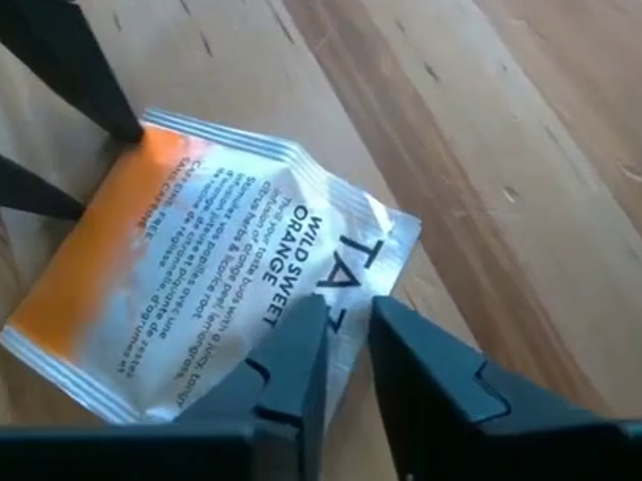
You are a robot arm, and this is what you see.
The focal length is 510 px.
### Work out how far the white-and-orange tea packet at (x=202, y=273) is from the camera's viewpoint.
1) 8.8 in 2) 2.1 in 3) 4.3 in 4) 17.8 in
3

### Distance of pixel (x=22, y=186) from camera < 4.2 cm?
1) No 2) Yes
1

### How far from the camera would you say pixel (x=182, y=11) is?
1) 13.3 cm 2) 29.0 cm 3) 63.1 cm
1

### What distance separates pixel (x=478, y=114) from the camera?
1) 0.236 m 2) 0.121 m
2

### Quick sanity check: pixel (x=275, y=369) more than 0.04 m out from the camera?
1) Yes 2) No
1

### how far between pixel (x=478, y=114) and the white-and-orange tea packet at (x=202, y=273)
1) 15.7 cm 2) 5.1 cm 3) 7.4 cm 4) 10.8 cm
3

